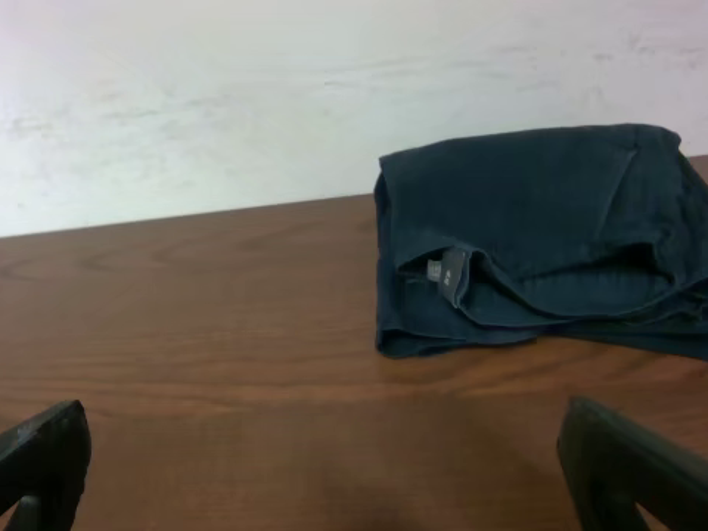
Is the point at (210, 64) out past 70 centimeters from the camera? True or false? false
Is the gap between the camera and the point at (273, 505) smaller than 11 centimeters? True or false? false
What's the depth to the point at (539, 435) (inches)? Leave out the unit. 11.3
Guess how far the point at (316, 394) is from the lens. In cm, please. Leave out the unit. 33.3
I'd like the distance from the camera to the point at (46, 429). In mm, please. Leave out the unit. 78
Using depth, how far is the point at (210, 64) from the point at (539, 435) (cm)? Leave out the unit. 48.1
